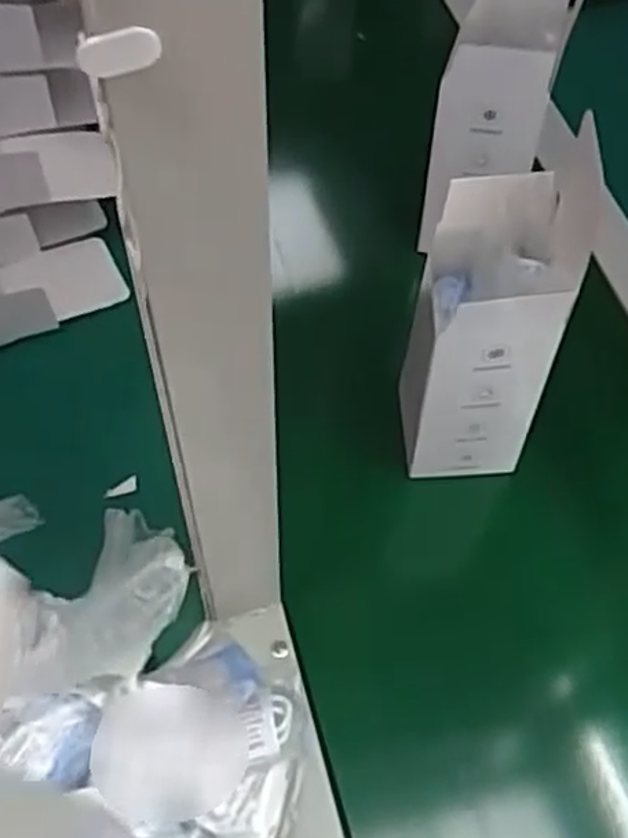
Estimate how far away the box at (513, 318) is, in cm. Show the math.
Endpoints: (587, 111), (476, 475)
Physical size ≈ 22.2 cm
Apparent size = sqrt((587 - 476)^2 + (475 - 111)^2) = 381 px
Focal length ≈ 890 px
Distance = focal length * physical size / apparent size = 890 * 22.2 / 381 = 51.9 cm
